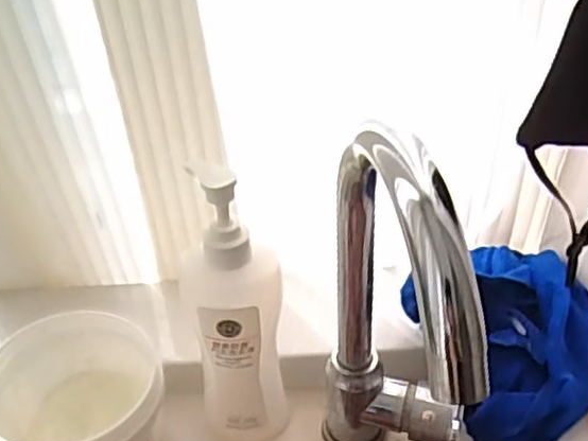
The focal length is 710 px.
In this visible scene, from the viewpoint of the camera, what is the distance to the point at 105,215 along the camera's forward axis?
58.7 cm

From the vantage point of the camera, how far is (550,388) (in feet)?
1.629

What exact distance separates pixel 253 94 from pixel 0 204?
22.5 centimetres

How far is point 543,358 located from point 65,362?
356 millimetres

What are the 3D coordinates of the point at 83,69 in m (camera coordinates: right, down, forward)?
(-0.151, -0.108, 0.513)

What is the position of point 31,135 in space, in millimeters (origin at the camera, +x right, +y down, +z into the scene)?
(-193, -63, 520)

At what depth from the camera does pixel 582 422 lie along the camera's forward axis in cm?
51.0

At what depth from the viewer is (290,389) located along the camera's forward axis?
0.578 metres

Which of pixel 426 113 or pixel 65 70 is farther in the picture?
pixel 426 113

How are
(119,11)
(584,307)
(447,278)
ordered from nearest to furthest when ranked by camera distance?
(447,278), (119,11), (584,307)

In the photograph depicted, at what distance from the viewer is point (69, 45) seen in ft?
1.628

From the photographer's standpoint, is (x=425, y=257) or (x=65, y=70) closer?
(x=425, y=257)

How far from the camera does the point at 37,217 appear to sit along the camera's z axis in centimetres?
58.9

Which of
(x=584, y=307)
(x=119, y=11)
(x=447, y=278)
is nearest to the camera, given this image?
(x=447, y=278)

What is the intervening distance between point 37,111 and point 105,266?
16.9 cm

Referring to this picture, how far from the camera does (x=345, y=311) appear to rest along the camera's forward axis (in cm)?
47.0

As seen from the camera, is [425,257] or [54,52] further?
[54,52]

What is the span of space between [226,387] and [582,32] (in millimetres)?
321

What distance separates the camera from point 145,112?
1.685ft

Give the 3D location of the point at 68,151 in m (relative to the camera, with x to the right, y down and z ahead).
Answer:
(-0.171, -0.052, 0.536)

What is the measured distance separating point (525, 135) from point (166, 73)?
24.4 cm

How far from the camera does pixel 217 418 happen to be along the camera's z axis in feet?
1.736

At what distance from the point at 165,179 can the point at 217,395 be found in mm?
172
